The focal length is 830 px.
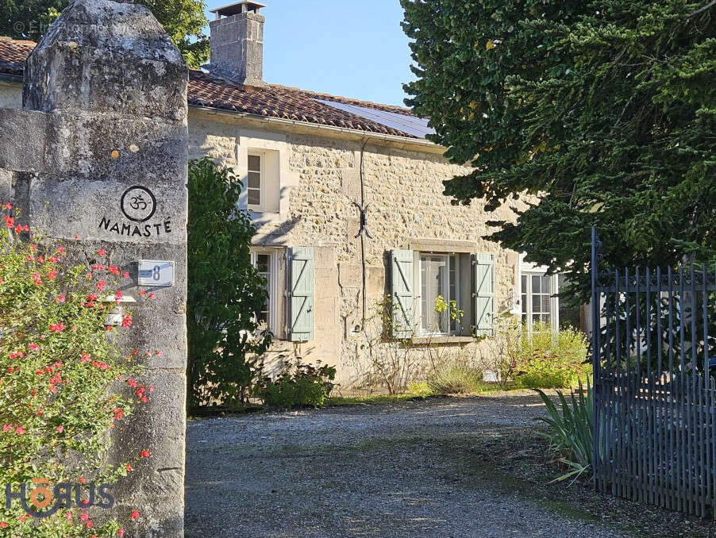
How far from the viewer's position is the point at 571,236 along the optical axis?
6.17 metres

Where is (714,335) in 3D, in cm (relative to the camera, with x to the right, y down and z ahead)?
(261, 48, 604)

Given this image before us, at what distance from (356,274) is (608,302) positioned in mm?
6809

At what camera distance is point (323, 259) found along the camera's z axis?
12.2 meters

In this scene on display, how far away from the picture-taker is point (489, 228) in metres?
14.4

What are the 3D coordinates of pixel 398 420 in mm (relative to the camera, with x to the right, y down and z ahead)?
(463, 1721, 9367)

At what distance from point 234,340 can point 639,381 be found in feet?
18.6

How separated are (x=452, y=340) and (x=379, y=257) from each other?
1912 mm

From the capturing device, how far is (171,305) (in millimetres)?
4316

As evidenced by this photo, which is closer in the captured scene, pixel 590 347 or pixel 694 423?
pixel 694 423

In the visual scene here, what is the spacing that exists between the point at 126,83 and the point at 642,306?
4.42m

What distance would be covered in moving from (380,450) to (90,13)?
4603 millimetres

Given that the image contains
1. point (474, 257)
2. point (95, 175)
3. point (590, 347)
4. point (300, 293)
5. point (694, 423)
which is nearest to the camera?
point (95, 175)

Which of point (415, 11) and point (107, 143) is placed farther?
point (415, 11)

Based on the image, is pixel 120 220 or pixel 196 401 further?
pixel 196 401

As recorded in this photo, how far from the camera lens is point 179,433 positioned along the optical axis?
4289 mm

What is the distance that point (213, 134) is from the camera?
36.9 ft

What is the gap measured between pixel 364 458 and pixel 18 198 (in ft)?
13.2

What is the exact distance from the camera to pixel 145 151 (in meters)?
4.32

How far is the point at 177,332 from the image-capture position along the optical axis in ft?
14.2

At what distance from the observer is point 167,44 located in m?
4.46

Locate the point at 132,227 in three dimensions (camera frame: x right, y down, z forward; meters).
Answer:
(-1.16, -0.21, 4.27)

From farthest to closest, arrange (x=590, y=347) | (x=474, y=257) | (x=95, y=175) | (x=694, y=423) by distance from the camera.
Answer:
(x=474, y=257)
(x=590, y=347)
(x=694, y=423)
(x=95, y=175)
